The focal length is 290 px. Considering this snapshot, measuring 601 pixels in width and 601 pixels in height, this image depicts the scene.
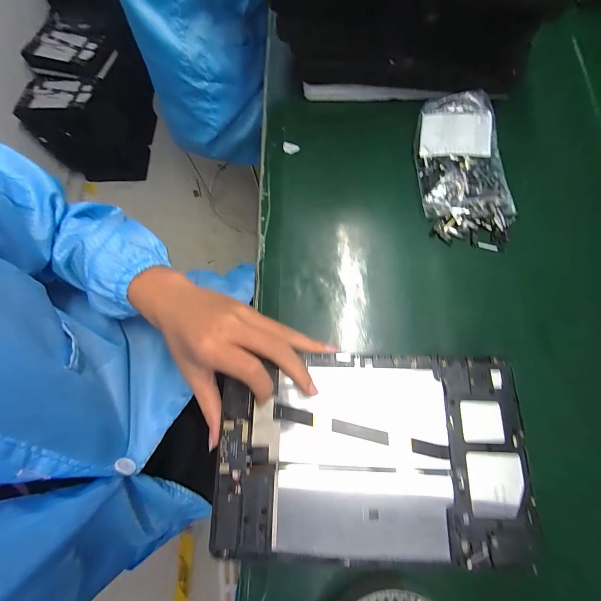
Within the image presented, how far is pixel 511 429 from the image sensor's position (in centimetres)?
23.4

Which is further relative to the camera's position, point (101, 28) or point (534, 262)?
point (101, 28)

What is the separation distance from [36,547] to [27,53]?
1460 millimetres

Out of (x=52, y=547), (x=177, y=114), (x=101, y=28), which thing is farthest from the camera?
(x=101, y=28)

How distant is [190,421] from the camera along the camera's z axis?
1.395ft

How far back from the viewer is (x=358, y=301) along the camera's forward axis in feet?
0.963

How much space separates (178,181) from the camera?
1214mm

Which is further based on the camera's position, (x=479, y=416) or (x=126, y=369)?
(x=126, y=369)

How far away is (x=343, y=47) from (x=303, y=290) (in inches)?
10.29

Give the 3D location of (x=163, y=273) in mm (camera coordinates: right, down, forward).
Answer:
(-136, -27, 289)

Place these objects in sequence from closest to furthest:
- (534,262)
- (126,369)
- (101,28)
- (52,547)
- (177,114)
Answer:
(52,547) → (126,369) → (534,262) → (177,114) → (101,28)

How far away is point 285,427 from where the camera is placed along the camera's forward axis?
0.240 metres

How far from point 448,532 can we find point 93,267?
368 mm

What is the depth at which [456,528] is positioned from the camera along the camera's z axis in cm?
21.5

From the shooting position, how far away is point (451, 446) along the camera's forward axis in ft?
0.760

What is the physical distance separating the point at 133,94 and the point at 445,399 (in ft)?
4.892

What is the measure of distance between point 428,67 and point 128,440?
508 mm

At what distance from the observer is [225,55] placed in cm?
53.9

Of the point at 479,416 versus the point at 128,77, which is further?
the point at 128,77

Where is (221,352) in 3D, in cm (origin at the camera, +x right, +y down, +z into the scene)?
(-5.9, 3.9, 21.9)

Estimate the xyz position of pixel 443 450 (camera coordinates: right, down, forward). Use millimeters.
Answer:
(114, 119, 232)

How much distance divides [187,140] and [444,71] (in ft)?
2.048

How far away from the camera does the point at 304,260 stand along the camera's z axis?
0.305m
